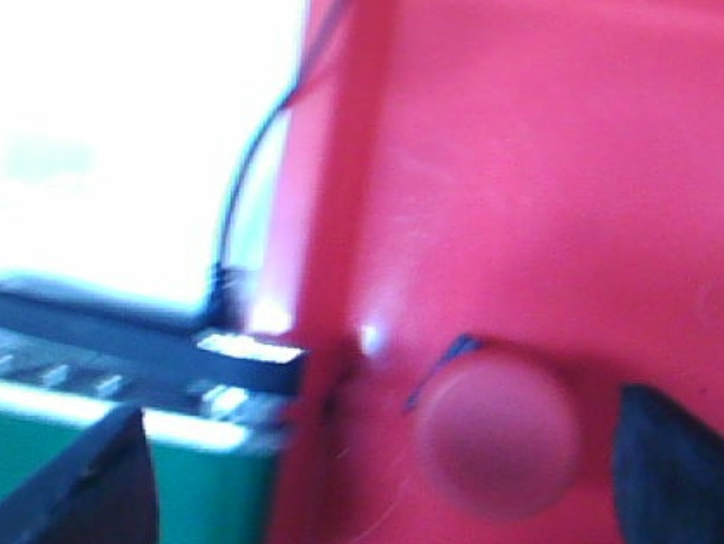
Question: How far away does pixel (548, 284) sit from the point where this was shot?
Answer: Roughly 26.1 centimeters

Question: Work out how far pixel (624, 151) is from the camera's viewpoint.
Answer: Roughly 25.9 centimeters

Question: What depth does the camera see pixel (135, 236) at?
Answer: Roughly 27.3 centimeters

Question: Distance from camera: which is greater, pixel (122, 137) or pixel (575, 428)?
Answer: Pixel (122, 137)

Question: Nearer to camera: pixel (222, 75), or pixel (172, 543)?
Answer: Pixel (172, 543)

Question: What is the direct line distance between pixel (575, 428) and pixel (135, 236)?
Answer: Roughly 15.4 centimeters

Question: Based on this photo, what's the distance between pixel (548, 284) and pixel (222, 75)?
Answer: Roughly 12.3 centimeters

